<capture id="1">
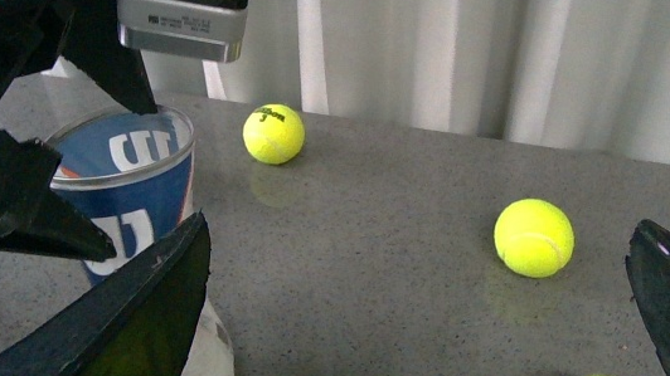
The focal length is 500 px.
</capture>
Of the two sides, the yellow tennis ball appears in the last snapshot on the right.
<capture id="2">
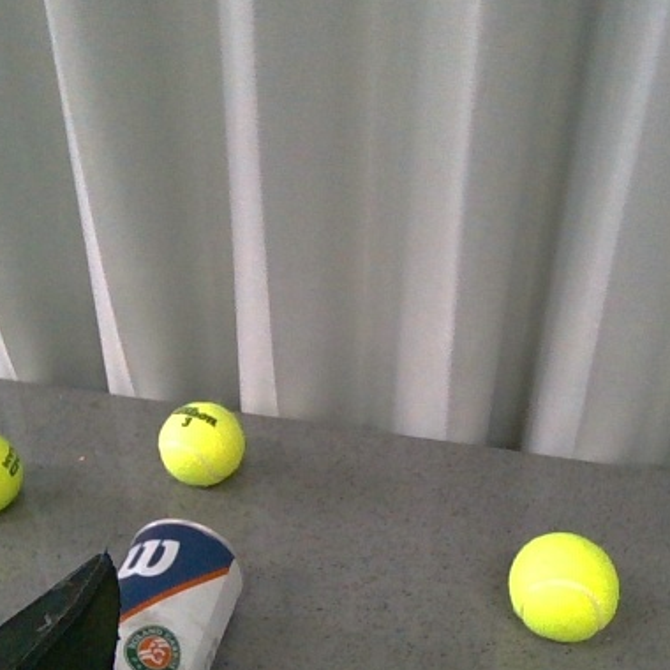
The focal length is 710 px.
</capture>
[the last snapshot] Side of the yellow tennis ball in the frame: left.
